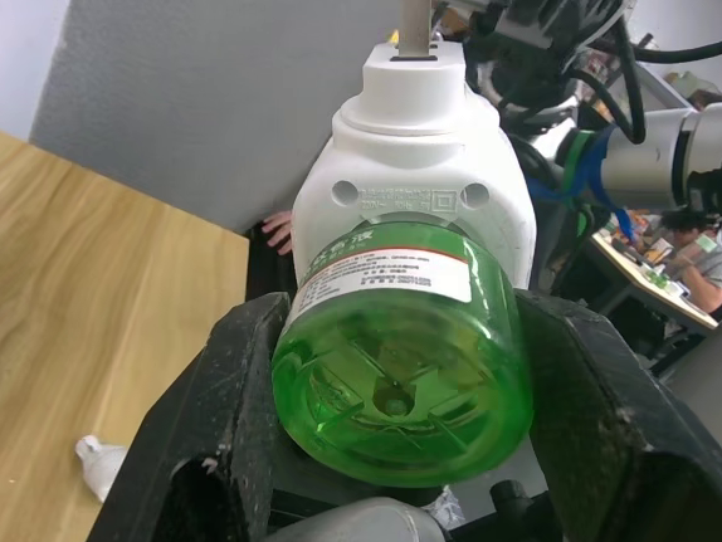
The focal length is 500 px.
**Is point column 365, row 409 nearer to the point the photo was taken from than point column 113, row 301? Yes or no?**
yes

**what is distance between point column 613, row 211 and point column 318, row 442
(in cm) Answer in a sentence.**
In the real scene, point column 613, row 211 and point column 318, row 442 are separated by 32.1 cm, point to point.

**Tell me the distance between the camera and point column 613, row 211. (in cm) Answer in a sentence.**
Measured from the camera, point column 613, row 211 is 34.4 cm away.

